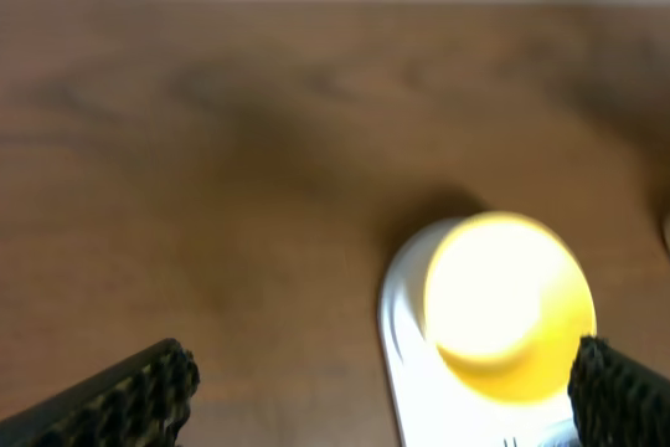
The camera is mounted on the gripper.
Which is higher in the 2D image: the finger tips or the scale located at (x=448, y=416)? the finger tips
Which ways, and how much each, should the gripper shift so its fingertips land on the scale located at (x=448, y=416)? right by 4.4 cm, down by 17.3 cm and forward by 12.2 cm
